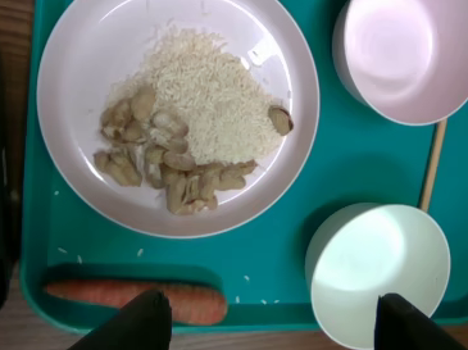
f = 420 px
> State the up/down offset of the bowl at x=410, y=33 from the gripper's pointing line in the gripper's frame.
0.018 metres up
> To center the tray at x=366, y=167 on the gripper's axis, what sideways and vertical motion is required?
0.077 metres to the right, 0.084 metres down
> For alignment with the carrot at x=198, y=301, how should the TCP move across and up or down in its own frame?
0.055 metres to the left, 0.153 metres down
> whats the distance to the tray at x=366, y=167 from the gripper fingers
0.266 metres
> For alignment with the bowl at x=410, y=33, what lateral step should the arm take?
0.111 metres to the right
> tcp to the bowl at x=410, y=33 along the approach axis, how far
0.277 metres
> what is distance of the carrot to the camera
0.304 metres
